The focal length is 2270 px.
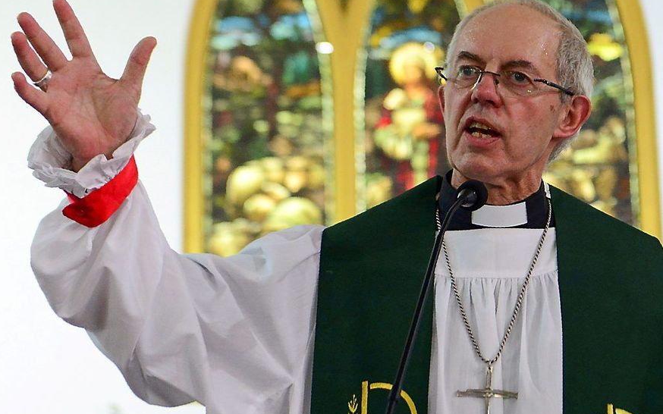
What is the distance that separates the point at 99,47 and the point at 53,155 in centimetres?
697

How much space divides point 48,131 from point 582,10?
322 inches

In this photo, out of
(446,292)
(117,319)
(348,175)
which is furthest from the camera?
(348,175)

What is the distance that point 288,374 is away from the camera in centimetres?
559

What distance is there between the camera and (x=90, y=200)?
4.71 meters

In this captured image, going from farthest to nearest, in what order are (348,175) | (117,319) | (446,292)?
(348,175) > (446,292) > (117,319)

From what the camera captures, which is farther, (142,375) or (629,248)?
(629,248)

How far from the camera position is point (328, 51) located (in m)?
12.3

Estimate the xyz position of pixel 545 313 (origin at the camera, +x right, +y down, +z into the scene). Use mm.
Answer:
(554, 276, 5856)

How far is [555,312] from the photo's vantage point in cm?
588

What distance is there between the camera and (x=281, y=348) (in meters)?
5.62

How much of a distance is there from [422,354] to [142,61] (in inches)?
52.2

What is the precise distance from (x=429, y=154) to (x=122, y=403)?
93.1 inches

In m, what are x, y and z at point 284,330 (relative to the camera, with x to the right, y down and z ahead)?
(-0.12, 0.31, 5.64)

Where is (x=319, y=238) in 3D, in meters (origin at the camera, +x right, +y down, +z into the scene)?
(-0.03, 0.08, 6.07)

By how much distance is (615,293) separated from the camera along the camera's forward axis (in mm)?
6108

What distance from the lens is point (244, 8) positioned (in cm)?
1228

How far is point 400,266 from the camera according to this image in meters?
6.06

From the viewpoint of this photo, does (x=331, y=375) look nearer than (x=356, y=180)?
Yes

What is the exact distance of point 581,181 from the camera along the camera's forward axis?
1242 cm

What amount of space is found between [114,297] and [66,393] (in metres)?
6.24

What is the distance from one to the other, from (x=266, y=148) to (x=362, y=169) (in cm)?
53

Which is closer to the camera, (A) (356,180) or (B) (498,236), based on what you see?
(B) (498,236)
